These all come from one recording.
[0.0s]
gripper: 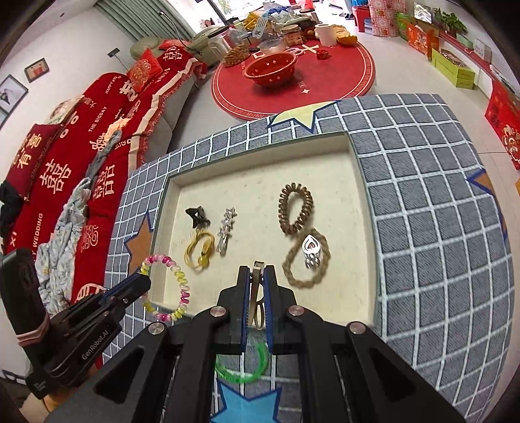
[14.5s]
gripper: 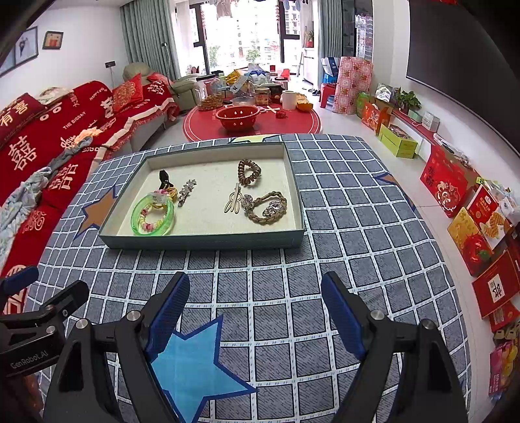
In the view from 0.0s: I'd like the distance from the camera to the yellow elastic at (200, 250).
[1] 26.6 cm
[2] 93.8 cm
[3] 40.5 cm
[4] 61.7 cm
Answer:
[1] 26.6 cm
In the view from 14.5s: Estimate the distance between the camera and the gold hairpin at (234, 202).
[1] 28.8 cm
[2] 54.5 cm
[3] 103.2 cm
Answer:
[1] 28.8 cm
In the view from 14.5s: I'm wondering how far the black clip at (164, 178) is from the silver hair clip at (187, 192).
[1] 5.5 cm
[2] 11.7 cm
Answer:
[1] 5.5 cm
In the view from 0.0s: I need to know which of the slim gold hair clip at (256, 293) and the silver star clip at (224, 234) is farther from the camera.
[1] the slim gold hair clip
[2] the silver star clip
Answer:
[2] the silver star clip
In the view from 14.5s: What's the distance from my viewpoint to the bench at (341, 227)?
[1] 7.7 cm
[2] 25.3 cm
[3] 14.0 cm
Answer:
[2] 25.3 cm
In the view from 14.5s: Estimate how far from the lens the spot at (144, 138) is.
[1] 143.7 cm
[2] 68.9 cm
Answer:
[1] 143.7 cm
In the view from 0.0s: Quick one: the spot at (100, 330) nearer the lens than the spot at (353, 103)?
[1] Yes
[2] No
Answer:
[1] Yes
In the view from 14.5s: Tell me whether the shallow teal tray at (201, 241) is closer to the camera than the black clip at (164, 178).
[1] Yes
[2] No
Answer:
[1] Yes
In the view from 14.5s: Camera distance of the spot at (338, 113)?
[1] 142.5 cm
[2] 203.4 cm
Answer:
[2] 203.4 cm
